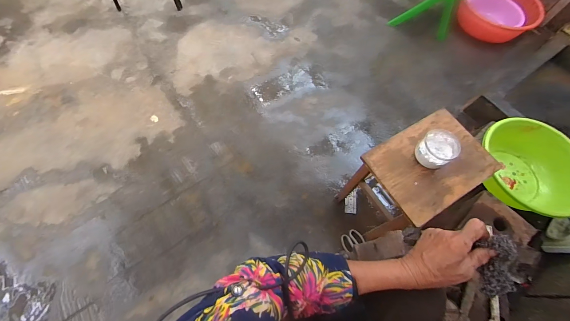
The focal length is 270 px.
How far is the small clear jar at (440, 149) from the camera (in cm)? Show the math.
Edges: (414, 149), (461, 149)
True size ~ 13.7 cm
Size in the image = 461 - 414 = 47 px
Distance = focal length * true size / size in the image = 270 * 13.7 / 47 = 78.7 cm
